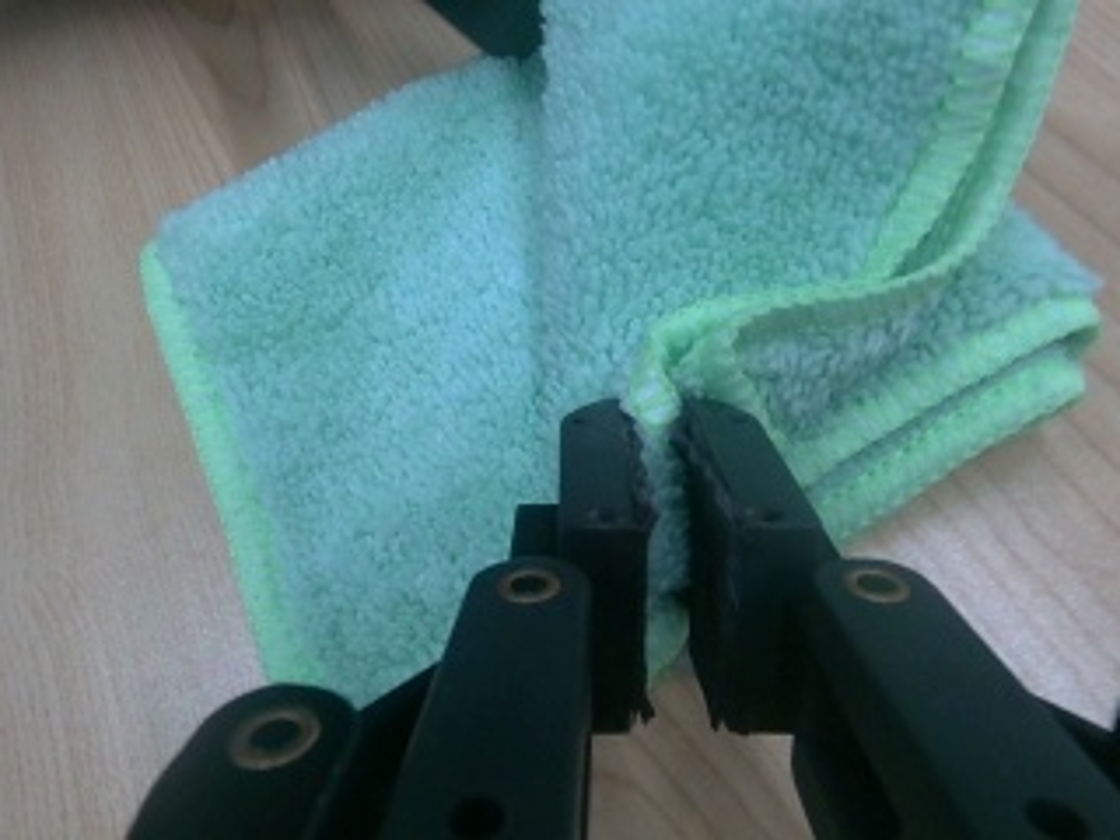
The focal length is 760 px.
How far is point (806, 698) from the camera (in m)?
0.075
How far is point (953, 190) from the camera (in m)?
0.101
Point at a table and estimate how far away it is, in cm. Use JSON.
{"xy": [26, 435], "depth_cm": 15.7}
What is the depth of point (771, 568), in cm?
7.5
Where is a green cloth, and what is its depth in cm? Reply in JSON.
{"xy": [425, 334], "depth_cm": 13.1}
